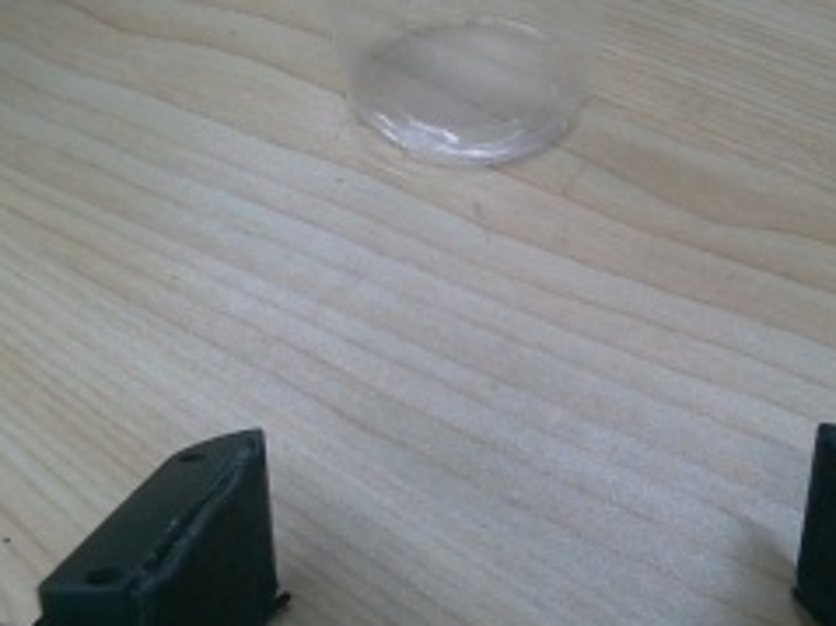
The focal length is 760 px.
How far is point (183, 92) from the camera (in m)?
0.155
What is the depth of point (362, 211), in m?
0.138
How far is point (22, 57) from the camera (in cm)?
16.1
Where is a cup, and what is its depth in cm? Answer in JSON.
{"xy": [463, 64], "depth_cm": 15.2}
